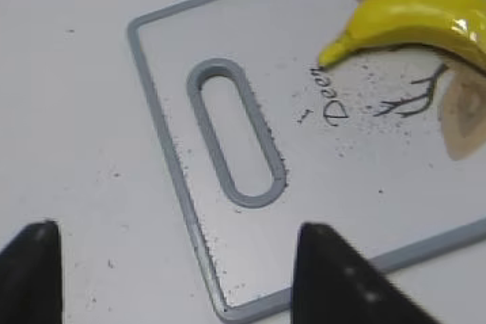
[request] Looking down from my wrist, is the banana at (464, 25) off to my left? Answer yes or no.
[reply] no
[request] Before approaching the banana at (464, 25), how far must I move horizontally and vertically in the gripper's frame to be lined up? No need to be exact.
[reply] 18cm to the right, 3cm down
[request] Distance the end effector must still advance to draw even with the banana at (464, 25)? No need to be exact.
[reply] 29cm
